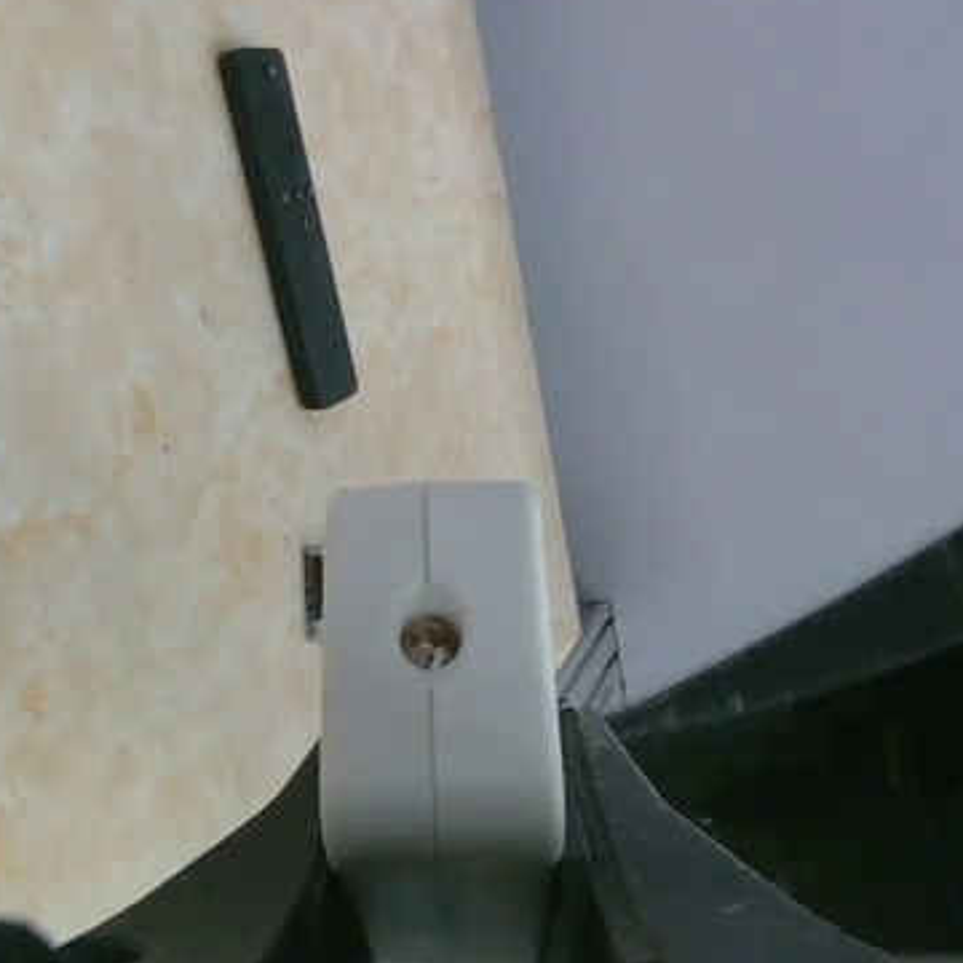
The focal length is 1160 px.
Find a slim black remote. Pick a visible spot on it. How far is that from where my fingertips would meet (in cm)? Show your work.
Where the fingertips would meet: pixel (474, 734), depth ≈ 14.9 cm
Slim black remote: pixel (252, 68), depth ≈ 47.1 cm
Forward = object depth − fingertip depth = 47.1 − 14.9 = 32.2 cm
Right of the fingertips ≈ -9.1 cm
Down from the fingertips ≈ -23.0 cm
Straight-line distance = √(forward² + right² + down²) = √(32.2² + (-9.1)² + (-23.0)²) = 40.6 cm
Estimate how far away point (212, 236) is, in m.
0.460
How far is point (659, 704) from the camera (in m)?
0.205
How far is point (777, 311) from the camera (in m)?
0.791
